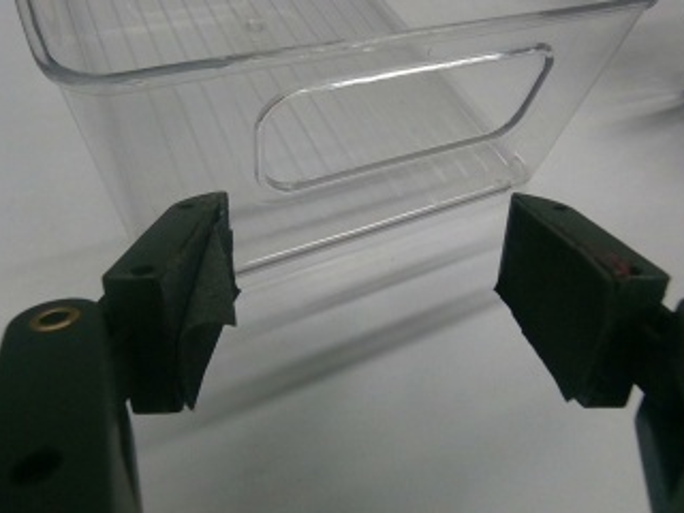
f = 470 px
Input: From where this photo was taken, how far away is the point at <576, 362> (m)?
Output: It's roughly 0.084 m from the lens.
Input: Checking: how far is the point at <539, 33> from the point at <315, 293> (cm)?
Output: ~9.7 cm
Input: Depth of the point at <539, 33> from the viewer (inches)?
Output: The depth is 4.6 in.
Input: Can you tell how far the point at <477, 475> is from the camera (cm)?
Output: The camera is 12.9 cm from the point at <477, 475>.
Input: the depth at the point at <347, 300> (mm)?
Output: About 153 mm from the camera.
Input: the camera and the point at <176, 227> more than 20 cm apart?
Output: No.
